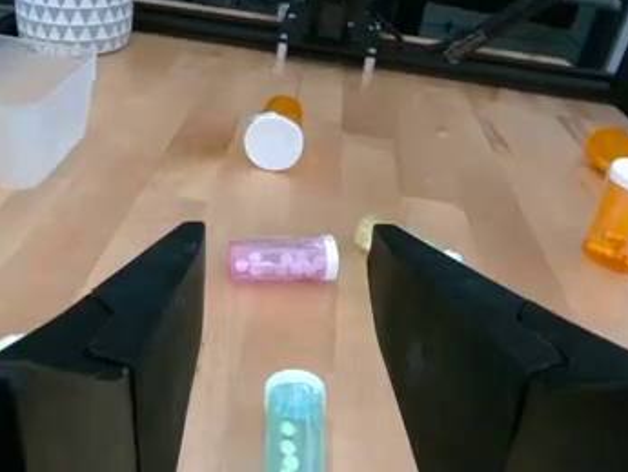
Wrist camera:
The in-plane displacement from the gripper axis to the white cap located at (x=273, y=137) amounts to 1.7 cm right and 8.9 cm down.
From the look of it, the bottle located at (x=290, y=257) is 34.2 cm from the camera.
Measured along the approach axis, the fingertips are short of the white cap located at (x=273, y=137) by 33.2 cm.
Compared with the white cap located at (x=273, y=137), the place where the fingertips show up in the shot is lower.
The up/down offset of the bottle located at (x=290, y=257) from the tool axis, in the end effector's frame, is 11.9 cm down.
